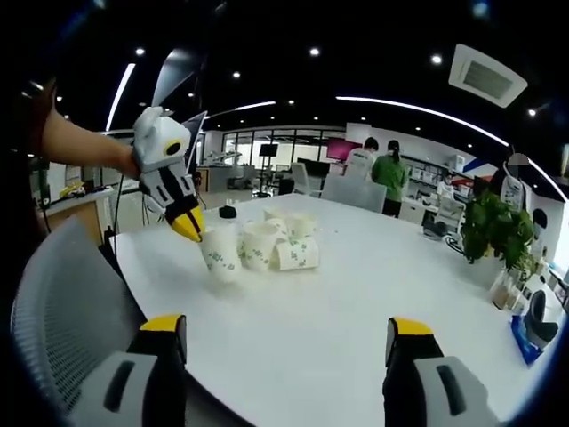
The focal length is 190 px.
So how long's the white paper cup @ 295,253?
Options: 8.9 centimetres | 4.2 centimetres
8.9 centimetres
Ignore everything else; how wide is the white paper cup @ 295,253?
Options: 5.9 centimetres | 11.9 centimetres
5.9 centimetres
i need the depth for the white paper cup @ 295,253
Options: 36.8 centimetres | 75.3 centimetres | 8.8 centimetres | 18.0 centimetres
36.8 centimetres
